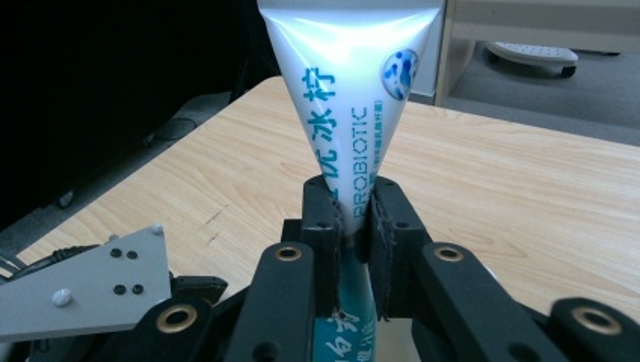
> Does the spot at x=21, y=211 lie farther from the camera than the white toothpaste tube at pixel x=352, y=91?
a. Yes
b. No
a.
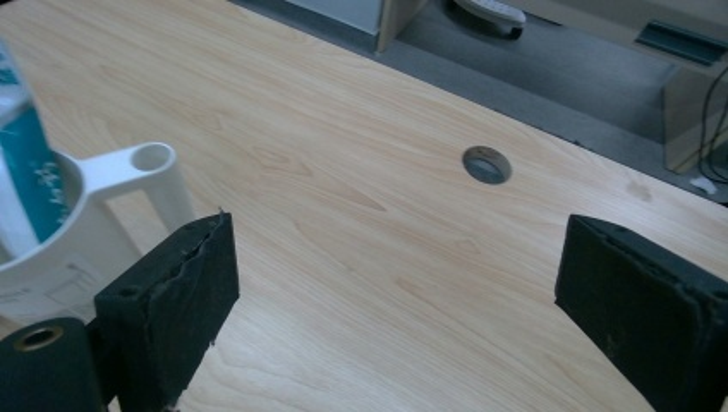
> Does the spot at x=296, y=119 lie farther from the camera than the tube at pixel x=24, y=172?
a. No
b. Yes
b.
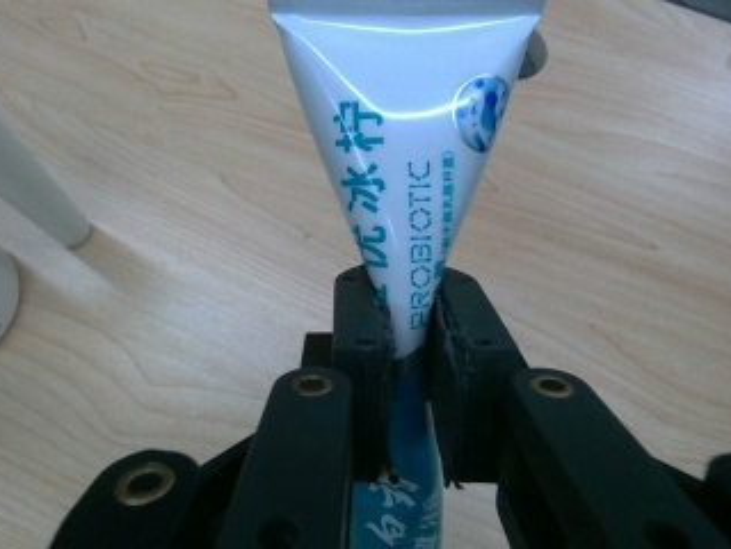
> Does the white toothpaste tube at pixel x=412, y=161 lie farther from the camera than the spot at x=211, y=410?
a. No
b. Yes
a.
